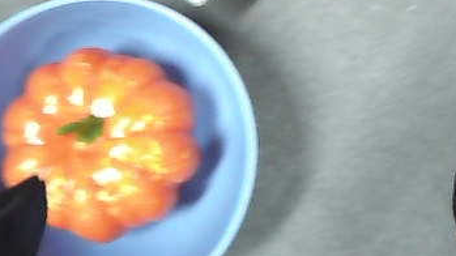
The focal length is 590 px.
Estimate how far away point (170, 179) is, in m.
0.246
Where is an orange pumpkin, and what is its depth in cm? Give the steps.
Pixel: (98, 126)
Opposite edges: (25, 91), (176, 194)
Span in the image = √((176 − 25)² + (194 − 91)²) = 183 px
Physical span ≈ 7.7 cm
Depth = focal length × physical span / span in the image = 590 × 7.7 / 183 = 24.8 cm
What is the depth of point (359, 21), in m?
0.312
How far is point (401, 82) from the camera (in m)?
0.303
